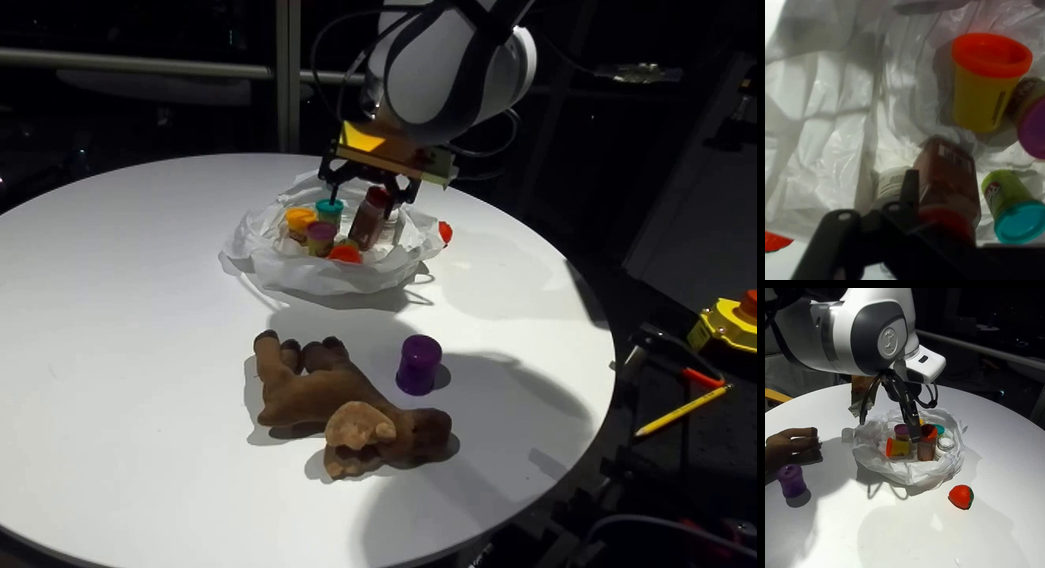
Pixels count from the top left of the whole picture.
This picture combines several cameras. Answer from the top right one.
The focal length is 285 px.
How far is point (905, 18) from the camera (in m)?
0.184
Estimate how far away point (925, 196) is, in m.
0.174
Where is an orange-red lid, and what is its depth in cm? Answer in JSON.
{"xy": [992, 55], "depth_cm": 18.7}
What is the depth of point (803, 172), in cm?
18.3
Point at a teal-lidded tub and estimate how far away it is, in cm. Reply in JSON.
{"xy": [1015, 210], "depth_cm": 22.6}
